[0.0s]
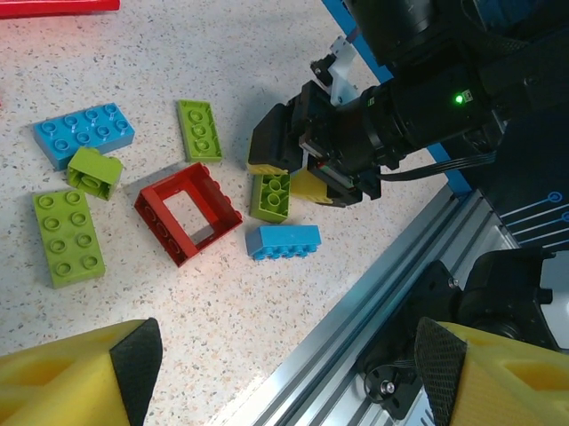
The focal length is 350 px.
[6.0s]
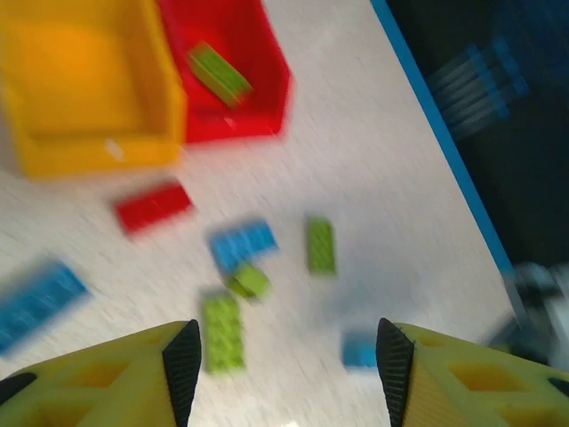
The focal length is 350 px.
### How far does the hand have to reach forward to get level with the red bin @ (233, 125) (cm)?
about 28.3 centimetres

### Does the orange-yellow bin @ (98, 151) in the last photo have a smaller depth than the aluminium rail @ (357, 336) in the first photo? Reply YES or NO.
YES

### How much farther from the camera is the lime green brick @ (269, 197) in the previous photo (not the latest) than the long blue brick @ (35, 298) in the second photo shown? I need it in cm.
9.1 centimetres

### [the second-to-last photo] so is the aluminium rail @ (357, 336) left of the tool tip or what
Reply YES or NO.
NO

